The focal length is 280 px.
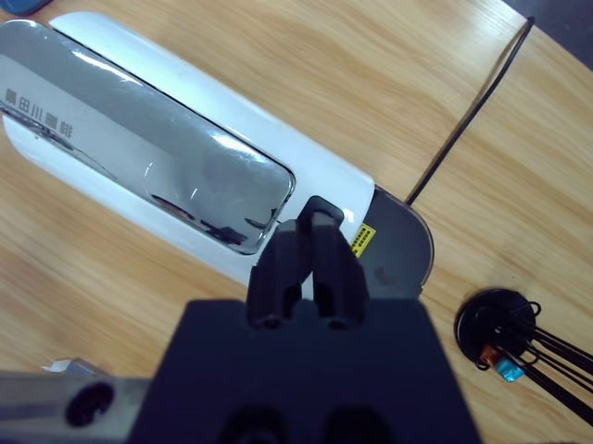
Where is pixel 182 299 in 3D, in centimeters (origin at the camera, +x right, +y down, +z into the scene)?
(-16.2, 8.6, 36.7)

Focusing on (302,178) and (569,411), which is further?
(569,411)

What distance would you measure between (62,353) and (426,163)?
0.56m

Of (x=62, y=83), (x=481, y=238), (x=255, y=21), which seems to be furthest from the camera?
(x=481, y=238)

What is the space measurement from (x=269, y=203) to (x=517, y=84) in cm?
39.8

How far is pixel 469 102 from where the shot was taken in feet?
1.14

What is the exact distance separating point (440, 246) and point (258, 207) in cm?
30.9

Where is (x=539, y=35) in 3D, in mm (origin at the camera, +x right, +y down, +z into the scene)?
(302, -256, 337)

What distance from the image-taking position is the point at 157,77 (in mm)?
137

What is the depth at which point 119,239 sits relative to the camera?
14.06 inches

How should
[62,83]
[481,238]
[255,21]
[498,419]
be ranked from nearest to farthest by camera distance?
[62,83] → [255,21] → [481,238] → [498,419]

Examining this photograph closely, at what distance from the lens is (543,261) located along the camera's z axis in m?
0.37

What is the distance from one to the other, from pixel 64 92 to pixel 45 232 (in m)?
0.32

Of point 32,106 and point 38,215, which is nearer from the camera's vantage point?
point 32,106

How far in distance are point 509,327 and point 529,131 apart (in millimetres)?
259

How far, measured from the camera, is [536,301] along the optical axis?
377 millimetres

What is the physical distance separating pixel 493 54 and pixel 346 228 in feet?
1.22

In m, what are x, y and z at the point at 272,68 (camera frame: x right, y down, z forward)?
(-0.039, -0.205, 0.339)

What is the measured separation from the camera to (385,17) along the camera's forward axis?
334 mm

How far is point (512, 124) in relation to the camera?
0.35 metres

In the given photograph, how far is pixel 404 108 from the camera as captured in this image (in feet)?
1.14

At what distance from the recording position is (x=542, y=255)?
0.37m

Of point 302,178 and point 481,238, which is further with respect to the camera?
point 481,238
